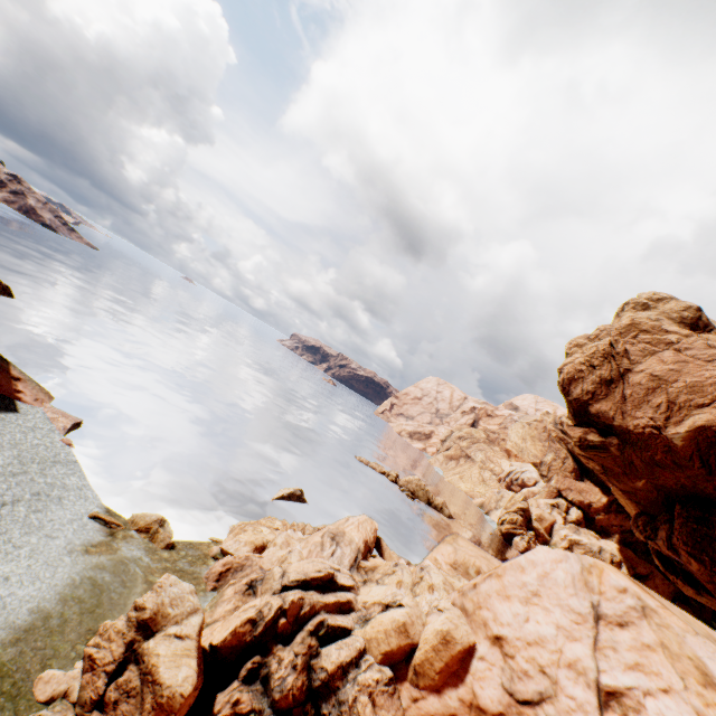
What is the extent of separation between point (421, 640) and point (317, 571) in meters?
4.08

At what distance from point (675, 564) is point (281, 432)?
4555 centimetres

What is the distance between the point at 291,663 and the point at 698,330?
181 ft

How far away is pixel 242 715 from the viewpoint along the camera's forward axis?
10422 millimetres

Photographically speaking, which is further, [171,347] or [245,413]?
[171,347]

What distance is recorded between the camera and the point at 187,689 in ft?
30.1

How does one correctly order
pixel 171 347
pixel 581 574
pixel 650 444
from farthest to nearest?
pixel 171 347 > pixel 650 444 > pixel 581 574

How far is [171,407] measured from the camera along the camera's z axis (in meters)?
34.0

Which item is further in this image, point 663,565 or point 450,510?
point 450,510

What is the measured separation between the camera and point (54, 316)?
1554 inches

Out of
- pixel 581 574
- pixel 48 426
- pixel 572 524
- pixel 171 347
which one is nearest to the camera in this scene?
pixel 581 574

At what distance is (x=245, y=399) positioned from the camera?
51.9 m

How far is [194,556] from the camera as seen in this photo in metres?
17.3

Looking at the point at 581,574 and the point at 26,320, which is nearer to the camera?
the point at 581,574

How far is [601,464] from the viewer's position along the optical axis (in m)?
39.2

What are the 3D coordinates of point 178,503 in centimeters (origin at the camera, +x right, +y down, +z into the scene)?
(-1055, 858, 2103)

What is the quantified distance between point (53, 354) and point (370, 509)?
33012 millimetres

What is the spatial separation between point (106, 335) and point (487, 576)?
4829 centimetres

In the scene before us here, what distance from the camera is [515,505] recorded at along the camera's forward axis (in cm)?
6397

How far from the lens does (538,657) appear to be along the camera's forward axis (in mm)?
10305

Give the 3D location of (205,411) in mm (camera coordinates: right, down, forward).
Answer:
(-16276, 5664, 38156)

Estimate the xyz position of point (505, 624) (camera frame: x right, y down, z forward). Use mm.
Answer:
(4565, 8280, 11109)

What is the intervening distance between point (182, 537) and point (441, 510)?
43.8m
